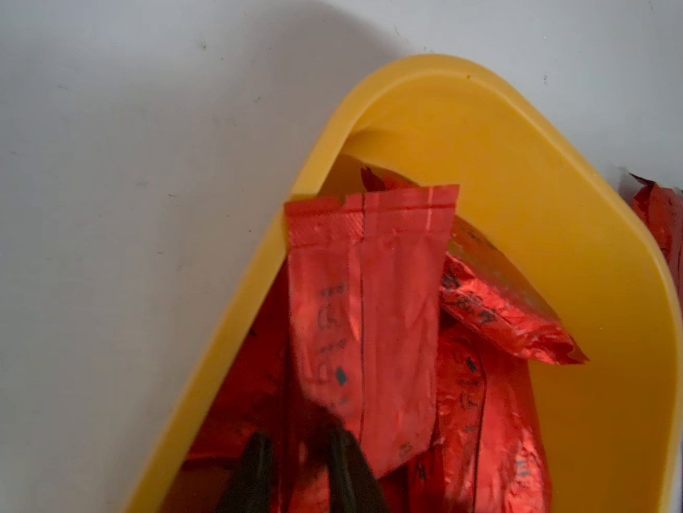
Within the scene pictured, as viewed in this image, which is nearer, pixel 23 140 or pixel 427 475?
pixel 23 140

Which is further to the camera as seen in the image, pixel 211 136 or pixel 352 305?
pixel 211 136

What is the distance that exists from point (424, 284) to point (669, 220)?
8.72 inches

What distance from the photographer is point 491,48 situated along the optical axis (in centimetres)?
20.8

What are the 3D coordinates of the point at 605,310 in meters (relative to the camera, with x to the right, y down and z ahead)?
(0.108, 0.021, 0.159)

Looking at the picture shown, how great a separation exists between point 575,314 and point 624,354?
0.069 feet

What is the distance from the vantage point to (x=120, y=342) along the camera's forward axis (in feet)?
0.372

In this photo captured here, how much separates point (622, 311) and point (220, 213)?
0.539 feet

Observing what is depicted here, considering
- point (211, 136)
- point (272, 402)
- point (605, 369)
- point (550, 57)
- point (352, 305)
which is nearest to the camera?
point (352, 305)

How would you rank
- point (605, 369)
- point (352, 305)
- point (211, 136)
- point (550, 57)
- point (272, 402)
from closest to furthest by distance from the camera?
1. point (352, 305)
2. point (272, 402)
3. point (211, 136)
4. point (605, 369)
5. point (550, 57)

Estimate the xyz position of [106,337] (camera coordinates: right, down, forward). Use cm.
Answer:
(-8.0, 2.6, 11.2)

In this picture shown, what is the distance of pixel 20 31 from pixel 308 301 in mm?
129

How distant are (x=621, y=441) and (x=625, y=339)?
36 mm

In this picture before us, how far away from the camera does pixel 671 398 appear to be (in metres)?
0.142

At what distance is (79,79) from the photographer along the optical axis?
0.362 ft

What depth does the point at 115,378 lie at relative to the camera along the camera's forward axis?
11.2 centimetres

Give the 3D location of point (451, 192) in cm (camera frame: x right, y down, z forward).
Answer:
(2.9, -1.6, 9.9)

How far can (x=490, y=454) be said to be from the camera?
13.7 cm

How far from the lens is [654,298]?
0.483 feet

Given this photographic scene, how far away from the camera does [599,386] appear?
152mm

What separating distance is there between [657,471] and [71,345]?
20.1 centimetres

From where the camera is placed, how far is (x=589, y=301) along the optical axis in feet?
0.535

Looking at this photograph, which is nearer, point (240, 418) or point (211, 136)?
point (240, 418)
